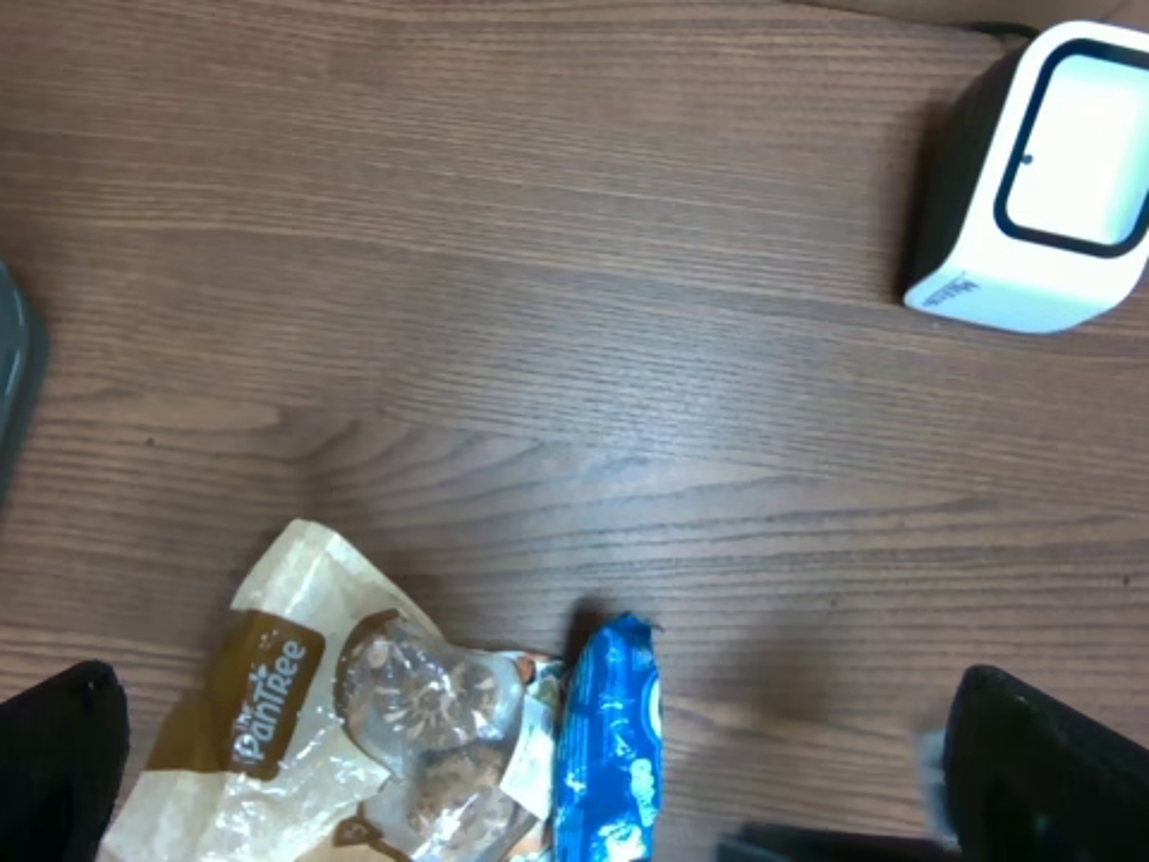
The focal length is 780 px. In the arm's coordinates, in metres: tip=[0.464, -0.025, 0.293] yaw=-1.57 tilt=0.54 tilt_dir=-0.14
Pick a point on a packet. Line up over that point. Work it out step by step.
Packet: pixel (355, 750)
Spot straight below the gripper: (473, 545)
Offset right in the image ≈ -0.052 m
Offset up in the image ≈ -0.090 m
Image right, in the arm's axes = (cos(yaw), sin(yaw)) = (cos(-1.57), sin(-1.57)) = (0.001, -1.000)
Image up, in the arm's axes = (-sin(yaw), cos(yaw)) = (1.000, 0.001)
Move = offset right * image right + offset up * image up = -0.052 * (0.001, -1.000) + (-0.090) * (1.000, 0.001) = (-0.090, 0.052) m
New position = tip + move = (0.464, -0.025) + (-0.090, 0.052) = (0.374, 0.027) m
Distance to move = sqrt((-0.090)^2 + 0.052^2) = 0.104 m
Lined up before moving (within 0.02 m)? 0.104 >= 0.02, so no
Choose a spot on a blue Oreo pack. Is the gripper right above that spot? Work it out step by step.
Blue Oreo pack: pixel (609, 738)
Spot straight below the gripper: (473, 545)
Offset right in the image ≈ 0.061 m
Offset up in the image ≈ -0.083 m
Image right, in the arm's axes = (cos(yaw), sin(yaw)) = (cos(-1.57), sin(-1.57)) = (0.001, -1.000)
Image up, in the arm's axes = (-sin(yaw), cos(yaw)) = (1.000, 0.001)
Move = offset right * image right + offset up * image up = 0.061 * (0.001, -1.000) + (-0.083) * (1.000, 0.001) = (-0.083, -0.061) m
New position = tip + move = (0.464, -0.025) + (-0.083, -0.061) = (0.381, -0.086) m
Distance to move = sqrt((-0.083)^2 + (-0.061)^2) = 0.103 m
Lined up (within 0.02 m)? 0.103 >= 0.02, so no
